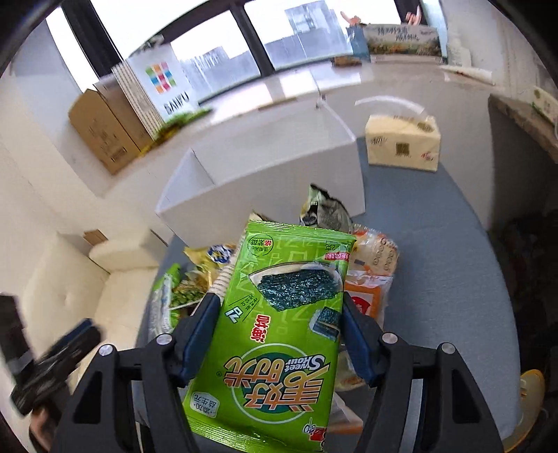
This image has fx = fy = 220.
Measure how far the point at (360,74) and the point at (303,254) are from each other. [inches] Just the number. 21.3
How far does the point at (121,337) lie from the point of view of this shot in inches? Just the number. 25.6
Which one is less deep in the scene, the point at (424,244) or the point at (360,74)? point at (424,244)
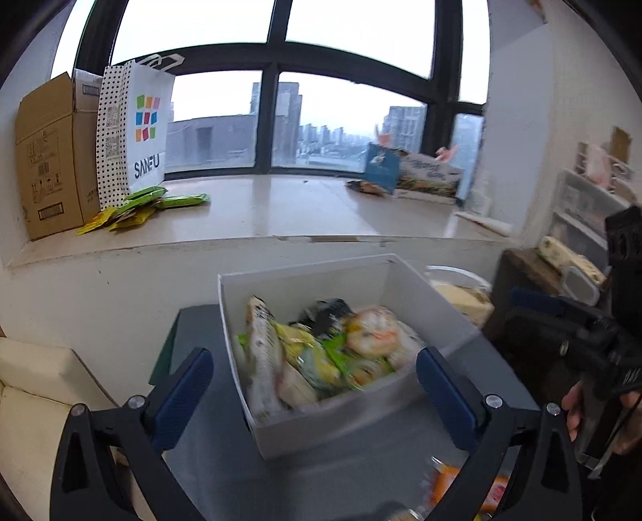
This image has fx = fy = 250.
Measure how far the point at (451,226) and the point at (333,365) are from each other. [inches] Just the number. 20.1
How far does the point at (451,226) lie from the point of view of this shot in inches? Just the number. 23.2
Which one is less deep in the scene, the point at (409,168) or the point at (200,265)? point at (200,265)
